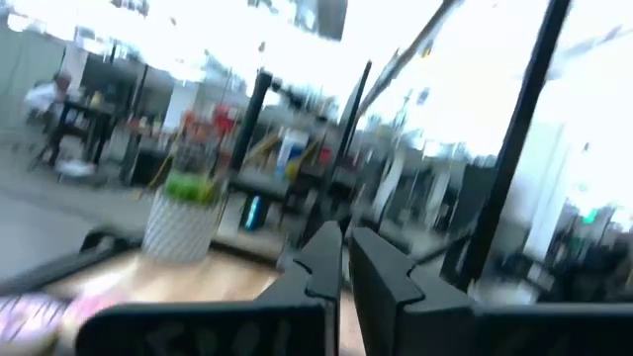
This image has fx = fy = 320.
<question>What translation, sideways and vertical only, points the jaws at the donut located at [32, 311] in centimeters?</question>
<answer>Move the gripper 33.2 centimetres to the left and 20.3 centimetres down.</answer>
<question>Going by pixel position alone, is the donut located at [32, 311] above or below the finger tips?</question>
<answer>In the camera image, the donut located at [32, 311] is below the finger tips.</answer>
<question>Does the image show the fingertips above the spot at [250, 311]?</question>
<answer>Yes.</answer>
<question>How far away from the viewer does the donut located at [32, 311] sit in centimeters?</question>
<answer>Roughly 35.4 centimetres.</answer>
